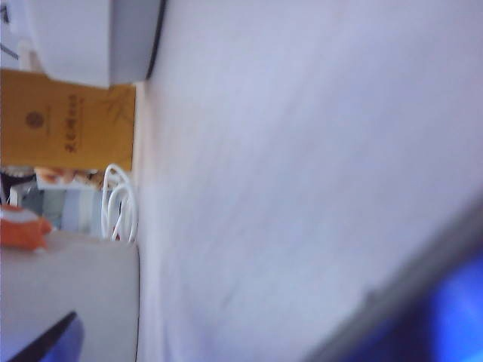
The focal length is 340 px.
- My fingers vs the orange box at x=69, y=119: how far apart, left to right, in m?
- The side-to-side move that centers the gripper on the orange box at x=69, y=119 is 0.153 m to the left.
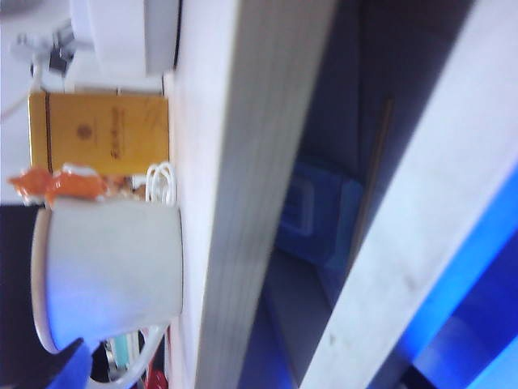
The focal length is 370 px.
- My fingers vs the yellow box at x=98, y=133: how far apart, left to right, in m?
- The side-to-side move that centers the gripper on the yellow box at x=98, y=133 is 0.165 m to the left.
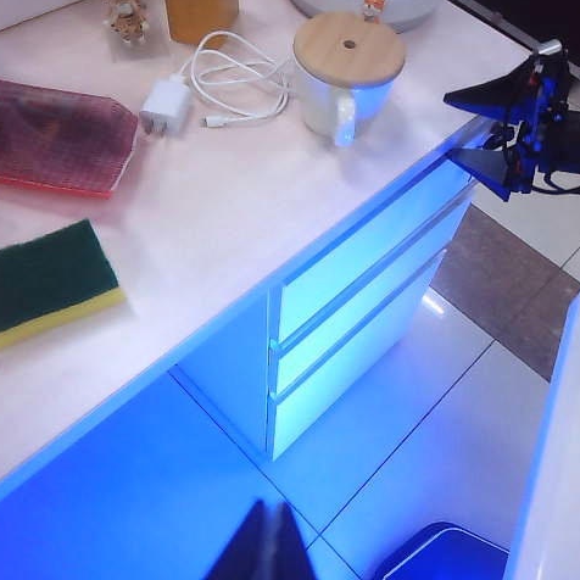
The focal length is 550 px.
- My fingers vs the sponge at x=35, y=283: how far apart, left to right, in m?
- The side-to-side move that centers the gripper on the sponge at x=35, y=283 is 0.207 m to the left.
